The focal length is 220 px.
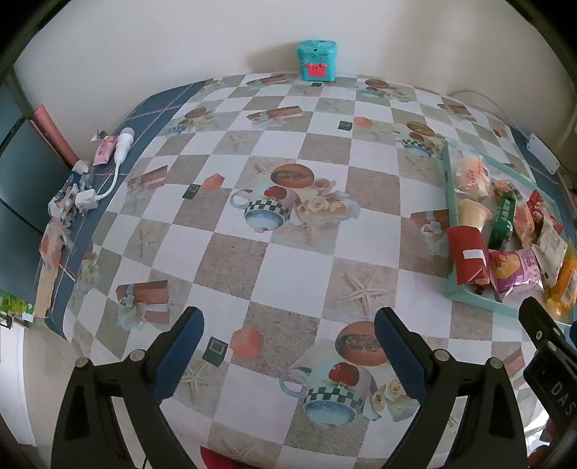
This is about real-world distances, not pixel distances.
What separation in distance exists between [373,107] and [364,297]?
32.7 centimetres

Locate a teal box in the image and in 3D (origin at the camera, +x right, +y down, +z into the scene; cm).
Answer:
(317, 60), at (6.0, -37.2, 31.8)

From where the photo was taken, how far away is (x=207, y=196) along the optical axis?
262 mm

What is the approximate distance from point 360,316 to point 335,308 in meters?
0.024

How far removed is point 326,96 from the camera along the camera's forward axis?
1.109 ft

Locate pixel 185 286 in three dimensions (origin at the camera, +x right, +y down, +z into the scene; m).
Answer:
(-0.108, 0.041, 0.214)

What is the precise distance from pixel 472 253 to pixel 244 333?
0.693 ft

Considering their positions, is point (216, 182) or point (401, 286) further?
point (216, 182)

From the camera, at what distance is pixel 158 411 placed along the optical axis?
0.138 feet

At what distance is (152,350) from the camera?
6.8cm

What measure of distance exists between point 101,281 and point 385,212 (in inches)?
15.08

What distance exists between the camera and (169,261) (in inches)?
9.02

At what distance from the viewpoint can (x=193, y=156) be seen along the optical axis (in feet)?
0.998

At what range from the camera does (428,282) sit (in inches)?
7.30

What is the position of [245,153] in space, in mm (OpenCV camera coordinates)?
(-59, -133, 288)

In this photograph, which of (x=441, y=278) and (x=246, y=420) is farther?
(x=441, y=278)

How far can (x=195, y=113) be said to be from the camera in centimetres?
37.2

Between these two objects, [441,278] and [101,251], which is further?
[101,251]
